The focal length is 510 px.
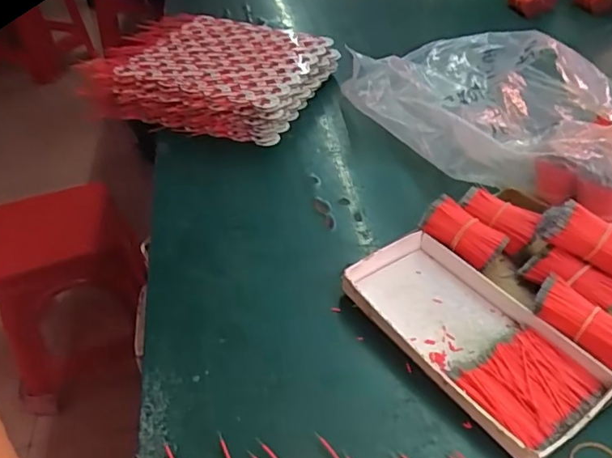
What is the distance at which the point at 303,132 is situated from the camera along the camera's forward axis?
2.000 ft

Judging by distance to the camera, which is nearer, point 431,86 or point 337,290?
point 337,290

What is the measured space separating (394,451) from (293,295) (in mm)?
145

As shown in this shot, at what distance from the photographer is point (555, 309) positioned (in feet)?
1.197

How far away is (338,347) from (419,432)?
0.274ft

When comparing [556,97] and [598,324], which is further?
[556,97]

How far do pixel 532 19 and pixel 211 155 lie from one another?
0.664 m

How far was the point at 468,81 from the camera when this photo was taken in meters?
0.682

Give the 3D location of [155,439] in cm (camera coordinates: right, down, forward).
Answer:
(-9.6, 13.5, 32.8)

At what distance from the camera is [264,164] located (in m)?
0.571

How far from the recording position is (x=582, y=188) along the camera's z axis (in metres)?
0.441

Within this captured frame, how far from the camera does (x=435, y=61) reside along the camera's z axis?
2.397 feet

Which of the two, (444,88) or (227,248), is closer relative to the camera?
(227,248)

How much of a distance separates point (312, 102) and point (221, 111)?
130mm

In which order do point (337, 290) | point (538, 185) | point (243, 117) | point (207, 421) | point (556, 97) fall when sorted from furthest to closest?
1. point (556, 97)
2. point (243, 117)
3. point (538, 185)
4. point (337, 290)
5. point (207, 421)

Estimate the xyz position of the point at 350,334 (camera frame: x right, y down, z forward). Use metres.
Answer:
(0.034, 0.081, 0.391)

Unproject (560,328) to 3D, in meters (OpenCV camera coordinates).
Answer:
(0.181, 0.071, 0.363)

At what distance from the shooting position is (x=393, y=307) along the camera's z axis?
1.340 feet

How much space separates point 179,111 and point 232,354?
318mm

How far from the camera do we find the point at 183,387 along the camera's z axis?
0.355 m

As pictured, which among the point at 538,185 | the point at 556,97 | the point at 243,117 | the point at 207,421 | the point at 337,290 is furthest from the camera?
the point at 556,97

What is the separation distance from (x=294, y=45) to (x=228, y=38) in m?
0.087

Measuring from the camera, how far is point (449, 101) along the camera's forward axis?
0.600m
